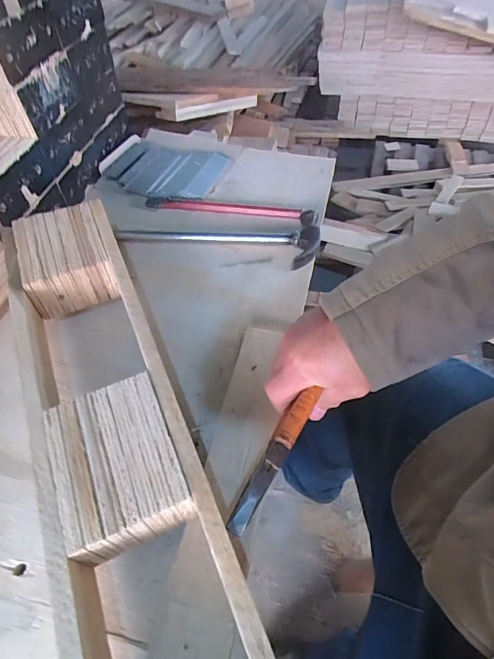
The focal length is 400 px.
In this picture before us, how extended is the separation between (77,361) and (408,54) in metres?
1.560

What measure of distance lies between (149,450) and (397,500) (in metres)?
0.281

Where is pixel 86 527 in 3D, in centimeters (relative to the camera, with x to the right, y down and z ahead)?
(-11.4, 14.0, 28.5)

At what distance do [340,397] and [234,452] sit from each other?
0.110 metres

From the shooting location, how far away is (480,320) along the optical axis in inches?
12.28

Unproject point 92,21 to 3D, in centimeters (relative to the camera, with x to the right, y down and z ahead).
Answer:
(-22.0, -43.8, 57.3)

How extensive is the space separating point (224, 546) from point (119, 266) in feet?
0.990

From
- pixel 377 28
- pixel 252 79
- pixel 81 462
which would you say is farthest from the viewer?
pixel 377 28

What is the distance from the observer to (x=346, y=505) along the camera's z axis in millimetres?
949

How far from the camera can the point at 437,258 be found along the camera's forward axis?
307mm

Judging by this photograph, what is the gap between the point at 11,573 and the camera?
338mm

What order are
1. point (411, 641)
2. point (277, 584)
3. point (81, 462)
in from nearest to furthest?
point (81, 462) < point (411, 641) < point (277, 584)

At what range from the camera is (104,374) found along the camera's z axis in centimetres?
45.4

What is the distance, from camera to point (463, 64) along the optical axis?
1.412 m

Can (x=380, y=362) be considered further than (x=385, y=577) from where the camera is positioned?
No

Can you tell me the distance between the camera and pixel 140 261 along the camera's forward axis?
55.3 centimetres

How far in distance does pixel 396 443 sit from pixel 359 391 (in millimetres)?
169

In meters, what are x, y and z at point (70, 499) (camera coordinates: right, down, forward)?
(-0.130, 0.125, 0.295)

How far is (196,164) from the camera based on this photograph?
0.659 metres

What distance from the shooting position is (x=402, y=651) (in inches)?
13.98

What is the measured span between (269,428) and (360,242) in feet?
3.335

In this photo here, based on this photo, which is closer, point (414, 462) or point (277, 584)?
point (414, 462)

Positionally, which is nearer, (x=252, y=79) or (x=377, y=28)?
(x=252, y=79)
